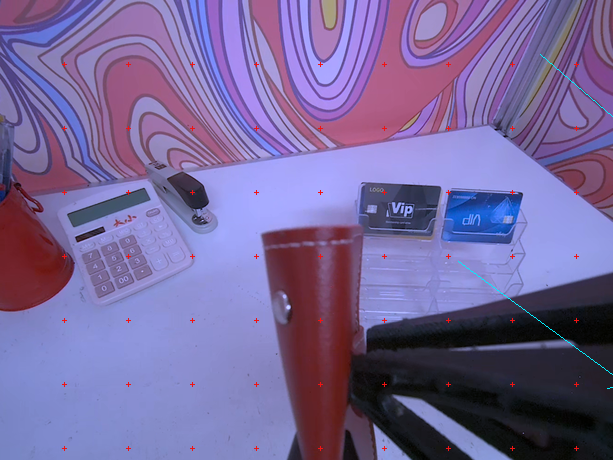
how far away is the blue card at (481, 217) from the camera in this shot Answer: Around 36.6 cm.
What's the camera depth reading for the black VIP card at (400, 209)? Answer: Around 35.6 cm.
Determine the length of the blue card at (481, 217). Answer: Around 8.7 cm.
